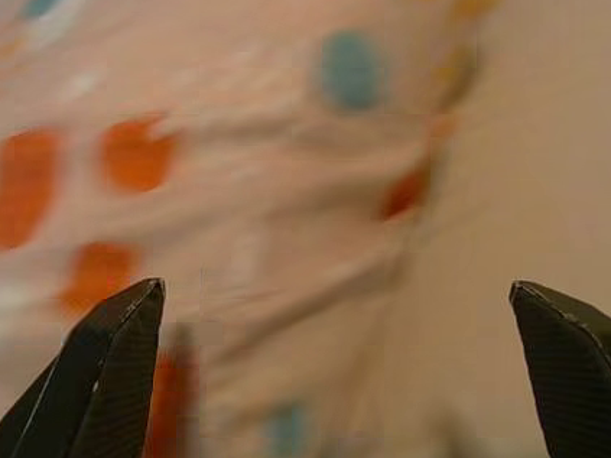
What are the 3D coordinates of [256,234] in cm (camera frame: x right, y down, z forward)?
(-1.4, 0.2, 16.2)

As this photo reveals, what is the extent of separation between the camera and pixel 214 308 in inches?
6.04

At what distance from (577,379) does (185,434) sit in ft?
0.309

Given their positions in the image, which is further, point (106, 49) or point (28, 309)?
point (106, 49)

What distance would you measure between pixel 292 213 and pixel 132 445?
0.093m

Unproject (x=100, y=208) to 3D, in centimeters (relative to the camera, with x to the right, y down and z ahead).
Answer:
(-5.7, -0.6, 16.2)

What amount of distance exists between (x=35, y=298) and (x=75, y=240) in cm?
1.8

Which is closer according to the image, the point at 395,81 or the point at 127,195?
the point at 127,195

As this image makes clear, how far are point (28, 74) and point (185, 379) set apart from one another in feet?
0.428

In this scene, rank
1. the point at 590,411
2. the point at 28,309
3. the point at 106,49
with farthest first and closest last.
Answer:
the point at 106,49 > the point at 28,309 > the point at 590,411

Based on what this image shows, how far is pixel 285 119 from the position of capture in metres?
0.173

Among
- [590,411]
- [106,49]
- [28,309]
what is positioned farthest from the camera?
[106,49]

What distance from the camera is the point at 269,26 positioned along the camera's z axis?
0.181 m

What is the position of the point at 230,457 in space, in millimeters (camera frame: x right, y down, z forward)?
(-19, 58, 148)

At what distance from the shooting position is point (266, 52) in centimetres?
17.7

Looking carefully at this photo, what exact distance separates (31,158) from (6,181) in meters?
0.010

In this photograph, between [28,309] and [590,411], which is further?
[28,309]

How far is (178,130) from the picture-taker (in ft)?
0.548

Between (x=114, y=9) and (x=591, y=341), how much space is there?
18.4 centimetres

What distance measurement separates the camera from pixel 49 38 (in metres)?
0.215

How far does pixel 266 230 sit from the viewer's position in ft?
0.540

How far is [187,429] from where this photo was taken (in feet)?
0.479

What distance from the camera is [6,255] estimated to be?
0.163 m
